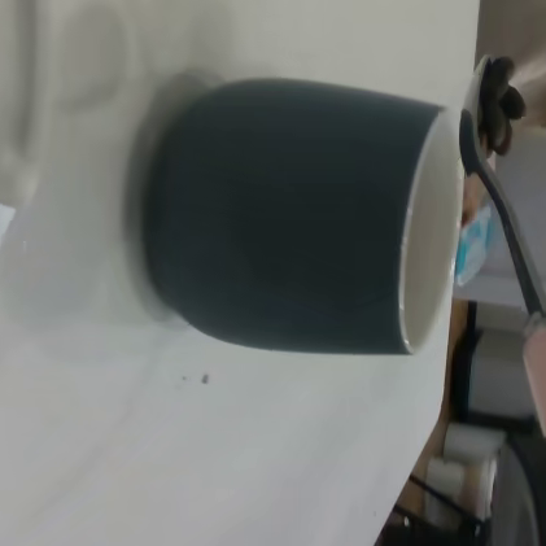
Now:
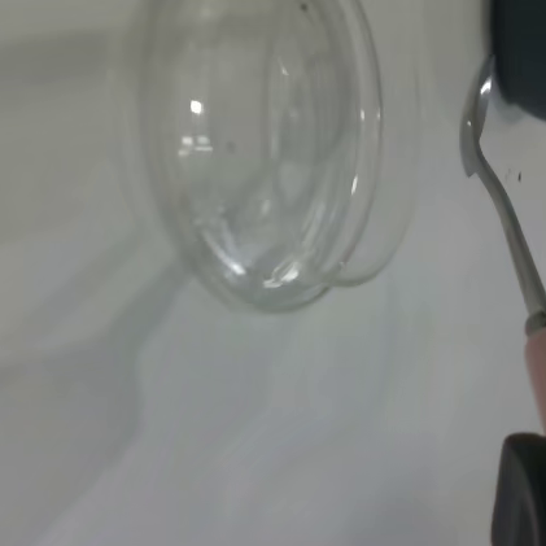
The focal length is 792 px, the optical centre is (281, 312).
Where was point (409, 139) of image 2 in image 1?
out of view
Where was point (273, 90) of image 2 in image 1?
out of view
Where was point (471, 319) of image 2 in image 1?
out of view
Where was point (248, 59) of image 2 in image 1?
out of view
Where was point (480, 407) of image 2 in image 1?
out of view
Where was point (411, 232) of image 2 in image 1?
out of view
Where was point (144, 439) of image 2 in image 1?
out of view
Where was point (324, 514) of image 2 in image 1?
out of view
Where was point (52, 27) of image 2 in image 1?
out of view
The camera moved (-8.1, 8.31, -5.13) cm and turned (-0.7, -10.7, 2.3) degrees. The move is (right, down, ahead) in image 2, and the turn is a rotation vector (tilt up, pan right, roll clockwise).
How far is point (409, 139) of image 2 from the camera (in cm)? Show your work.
Match in image 1: out of view, so can't triangulate
Depth ≈ 26.7 cm
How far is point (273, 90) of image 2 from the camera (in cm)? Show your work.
Match in image 1: out of view, so can't triangulate
Depth ≈ 19.4 cm
